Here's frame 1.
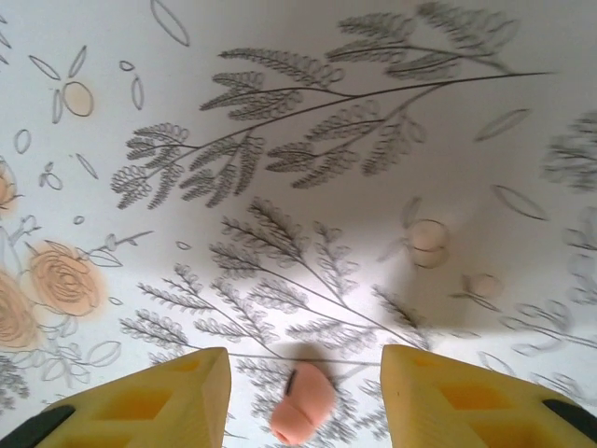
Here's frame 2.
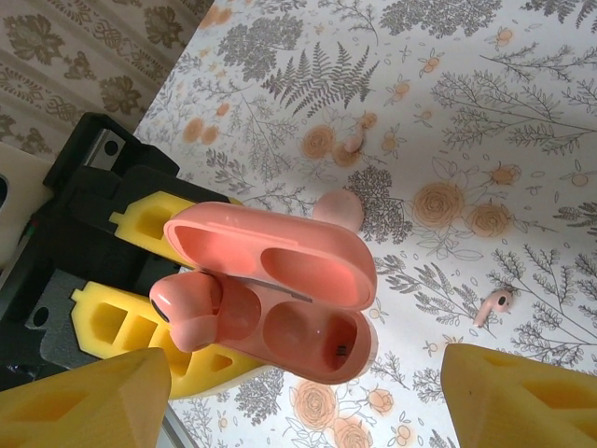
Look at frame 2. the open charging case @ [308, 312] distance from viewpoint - 10.0 cm
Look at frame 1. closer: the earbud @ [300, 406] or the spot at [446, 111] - the spot at [446, 111]
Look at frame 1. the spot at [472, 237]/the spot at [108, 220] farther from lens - the spot at [108, 220]
